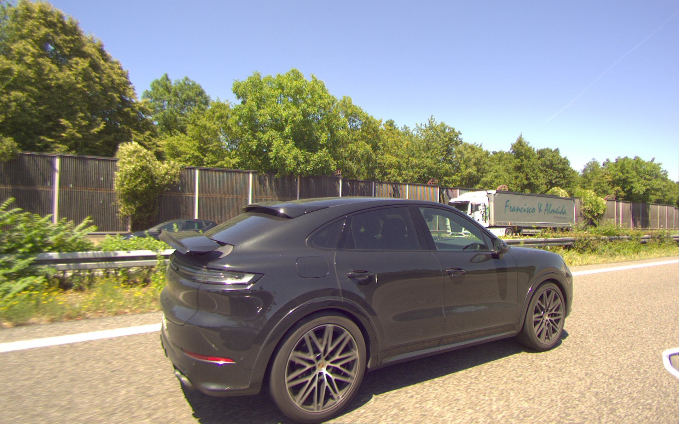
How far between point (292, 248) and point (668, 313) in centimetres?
644

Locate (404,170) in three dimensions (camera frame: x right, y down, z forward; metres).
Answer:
(6.54, -4.45, 36.46)

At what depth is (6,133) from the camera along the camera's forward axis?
22.6m

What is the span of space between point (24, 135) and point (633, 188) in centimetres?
8174

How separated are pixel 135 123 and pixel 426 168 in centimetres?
2849

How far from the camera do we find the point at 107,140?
25091mm

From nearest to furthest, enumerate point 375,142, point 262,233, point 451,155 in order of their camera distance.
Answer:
1. point 262,233
2. point 375,142
3. point 451,155

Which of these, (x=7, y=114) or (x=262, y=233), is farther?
(x=7, y=114)

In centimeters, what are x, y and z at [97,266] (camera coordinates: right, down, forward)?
(-134, 27, 190)

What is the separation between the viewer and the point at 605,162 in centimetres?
6586

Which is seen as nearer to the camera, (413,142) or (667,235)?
(667,235)

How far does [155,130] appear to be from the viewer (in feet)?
96.0

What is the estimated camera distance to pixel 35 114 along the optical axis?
2133cm

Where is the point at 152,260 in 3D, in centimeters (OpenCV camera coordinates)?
(-115, 27, 211)

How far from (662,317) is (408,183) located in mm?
31330

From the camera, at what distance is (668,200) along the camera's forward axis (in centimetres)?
7440

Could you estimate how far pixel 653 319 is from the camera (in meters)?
5.18

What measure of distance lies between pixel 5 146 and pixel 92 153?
13.9 feet

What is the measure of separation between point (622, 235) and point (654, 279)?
9168 millimetres

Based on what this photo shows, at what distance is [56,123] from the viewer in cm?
2336

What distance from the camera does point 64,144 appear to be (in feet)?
71.6

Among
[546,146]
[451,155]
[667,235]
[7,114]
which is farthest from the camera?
[546,146]

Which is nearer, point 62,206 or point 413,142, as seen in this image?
point 62,206
